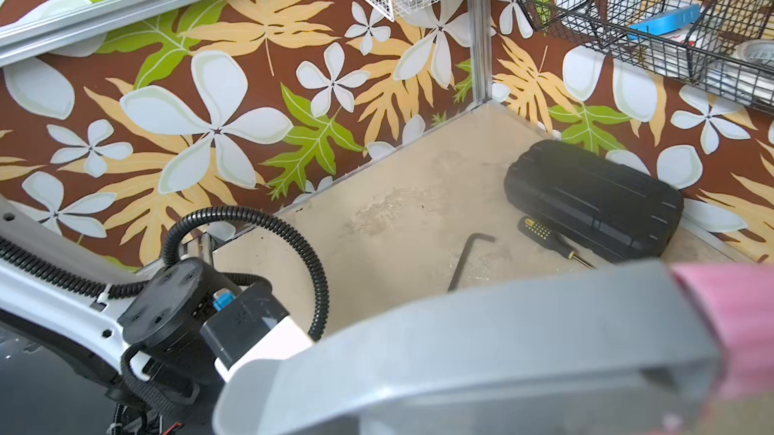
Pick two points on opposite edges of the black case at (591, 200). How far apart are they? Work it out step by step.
Actual size ~ 14.2 cm
Endpoints: (573, 240), (609, 161)
Size in pixels = sqrt((609 - 573)**2 + (240 - 161)**2) = 87 px
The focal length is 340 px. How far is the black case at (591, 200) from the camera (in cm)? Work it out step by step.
Depth = focal length * actual size / size in pixels = 340 * 14.2 / 87 = 55.5 cm
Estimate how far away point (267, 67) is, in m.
0.618
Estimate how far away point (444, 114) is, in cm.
90.6
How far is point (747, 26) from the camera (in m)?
0.382
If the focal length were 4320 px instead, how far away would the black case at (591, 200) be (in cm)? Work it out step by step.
Depth = focal length * actual size / size in pixels = 4320 * 14.2 / 87 = 705.1 cm
